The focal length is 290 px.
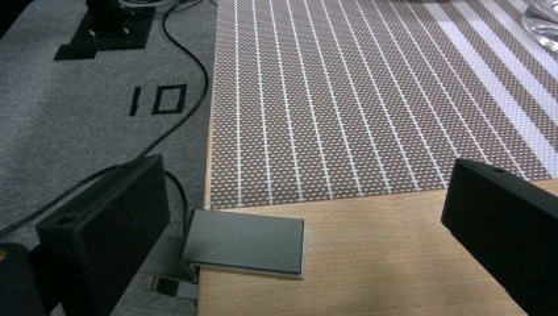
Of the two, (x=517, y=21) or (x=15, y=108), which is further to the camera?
(x=15, y=108)

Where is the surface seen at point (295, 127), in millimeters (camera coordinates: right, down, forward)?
(8, -16, 143)

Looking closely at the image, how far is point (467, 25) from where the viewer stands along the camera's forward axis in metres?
0.198

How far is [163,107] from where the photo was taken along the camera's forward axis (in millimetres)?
978

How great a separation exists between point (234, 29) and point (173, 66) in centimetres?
102.0

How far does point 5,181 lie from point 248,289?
1.051 meters

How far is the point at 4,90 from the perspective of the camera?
3.328 feet

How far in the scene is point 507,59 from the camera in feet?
0.580

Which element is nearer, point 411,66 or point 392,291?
point 392,291

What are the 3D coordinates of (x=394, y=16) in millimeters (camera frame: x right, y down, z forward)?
(82, -101, 203)

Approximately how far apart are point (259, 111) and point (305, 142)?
0.101ft

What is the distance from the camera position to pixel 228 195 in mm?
121

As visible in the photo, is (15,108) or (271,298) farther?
(15,108)

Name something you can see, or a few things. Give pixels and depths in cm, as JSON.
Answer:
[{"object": "grey clamp plate", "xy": [244, 241], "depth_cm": 10.2}, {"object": "striped placemat", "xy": [367, 92], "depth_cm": 15.8}]

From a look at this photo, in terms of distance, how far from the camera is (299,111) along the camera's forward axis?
149mm

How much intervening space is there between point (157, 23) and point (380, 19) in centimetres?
133.6

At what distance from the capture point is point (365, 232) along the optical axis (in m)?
0.111

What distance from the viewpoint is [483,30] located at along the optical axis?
0.195 metres
